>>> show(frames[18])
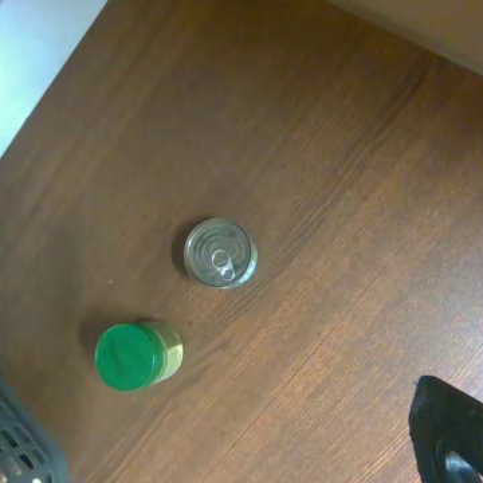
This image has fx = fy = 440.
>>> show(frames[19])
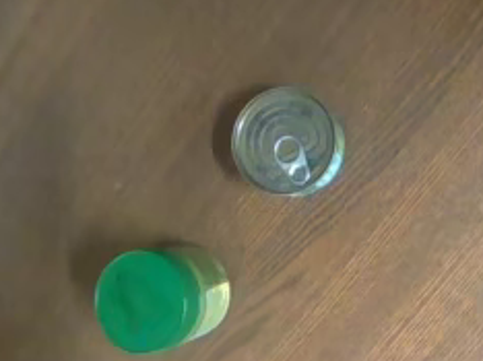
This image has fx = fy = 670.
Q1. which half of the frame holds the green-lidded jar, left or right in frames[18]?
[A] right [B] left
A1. B

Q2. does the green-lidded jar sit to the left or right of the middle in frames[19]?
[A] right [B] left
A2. B

